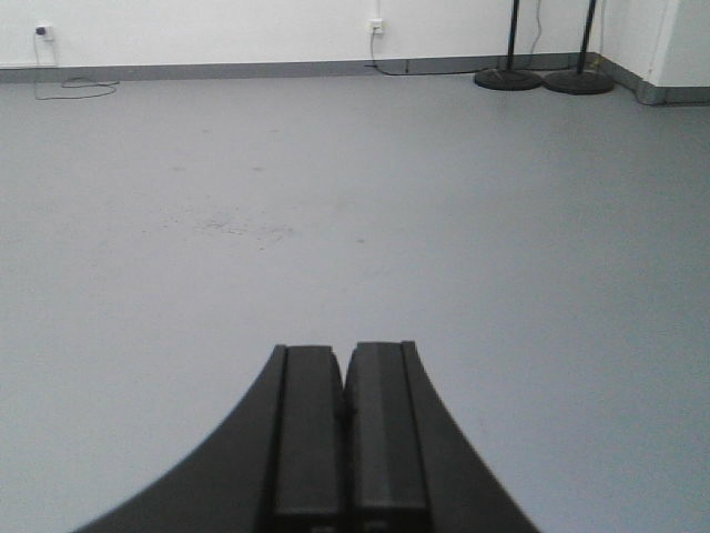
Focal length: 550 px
viewer distance to the point at (581, 449) (centimeters): 110
viewer distance to the point at (394, 66) (centimeters): 355
viewer distance to the point at (287, 36) (centimeters): 345
viewer distance to the point at (342, 111) (centimeters): 294
